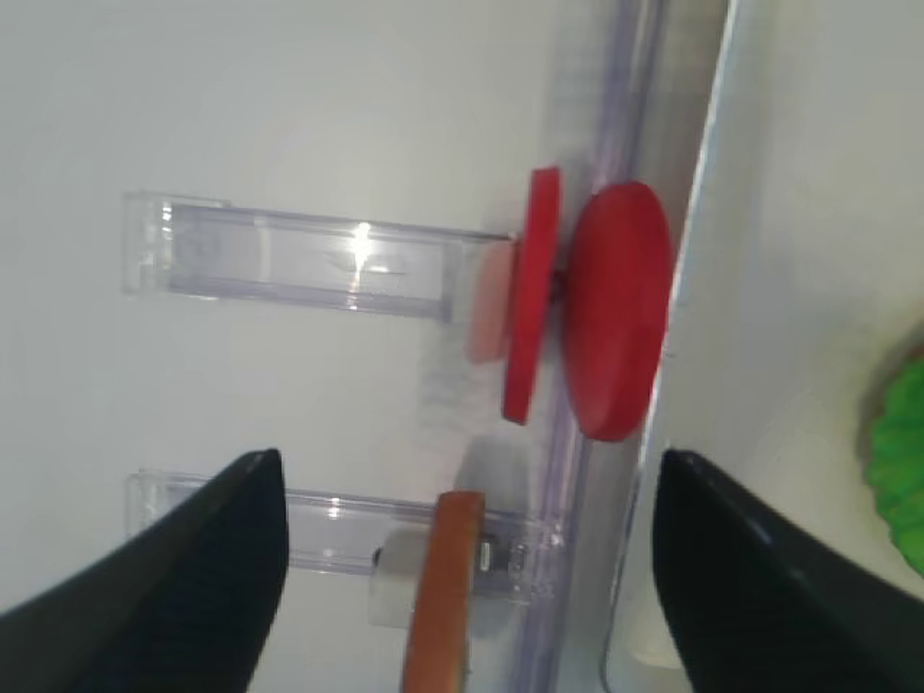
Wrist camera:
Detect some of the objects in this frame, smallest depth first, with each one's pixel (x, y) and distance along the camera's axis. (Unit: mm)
- red disc: [534, 263]; 183 mm
- red disc: [620, 266]; 196 mm
- orange wooden stick: [436, 648]; 201 mm

